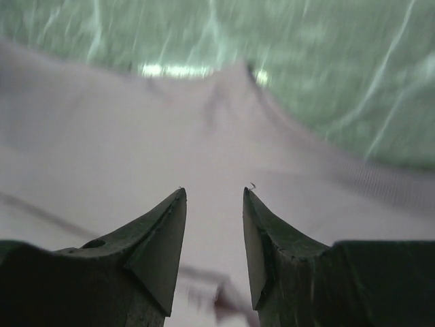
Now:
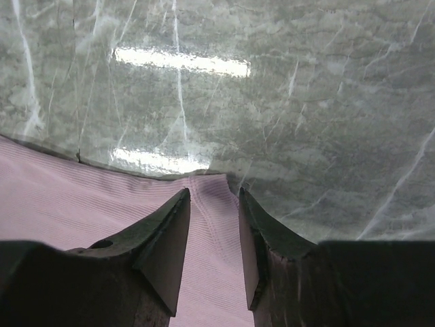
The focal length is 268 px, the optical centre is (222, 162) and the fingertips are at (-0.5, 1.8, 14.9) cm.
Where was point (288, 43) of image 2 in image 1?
out of view
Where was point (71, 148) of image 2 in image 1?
[125, 60]
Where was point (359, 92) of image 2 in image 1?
out of view
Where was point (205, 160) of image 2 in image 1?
[231, 53]
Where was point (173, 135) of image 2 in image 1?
[206, 35]
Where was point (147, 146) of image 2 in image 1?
[185, 49]
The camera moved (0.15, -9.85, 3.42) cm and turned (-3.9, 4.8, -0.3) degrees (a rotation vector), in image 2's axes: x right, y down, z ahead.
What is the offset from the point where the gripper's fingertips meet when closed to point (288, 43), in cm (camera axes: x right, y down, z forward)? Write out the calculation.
Match in image 1: out of view, so can't triangulate
Depth ~ 13.7 cm
Right of the camera = (x - centre x) * depth / focal length = (288 - 222) * 13.7 / 268 = 3.4 cm
Down from the camera = (y - centre y) * depth / focal length = (43 - 162) * 13.7 / 268 = -6.1 cm
Offset = (right, down, depth) - fingertips = (3.4, -6.1, 13.7) - (-0.5, 1.8, 14.9) = (3.9, -7.9, -1.2) cm
Would the fingertips close on that exact spot? no
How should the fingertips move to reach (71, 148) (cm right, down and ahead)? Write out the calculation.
Match in image 1: (125, 60)
Lens distortion: small
With the camera's turn undone = (125, 60) rotated by (3.9, -4.8, 0.3) degrees = (96, 34)
Shift in y = 34 - 148 = -114 px
Pixels from centre = 34 - 162 = -128 px
Depth = (focal length * move down - pixels from centre * move ahead) / shift = (268 * (-9.85) - (-128) * 3.42) / (-114) = (-2639.8 - (-437.76)) / (-114) = -2202.04 / (-114) = 19.3 cm
Right of the camera = (x - centre x) * depth / focal length = (71 - 222) * 19.3 / 268 = -10.9 cm
Down from the camera = (y - centre y) * depth / focal length = (148 - 162) * 19.3 / 268 = -1.0 cm
Offset = (right, down, depth) - fingertips = (-10.9, -1.0, 19.3) - (-0.5, 1.8, 14.9) = (-10.4, -2.8, 4.4) cm
Would the fingertips close on that exact spot? no
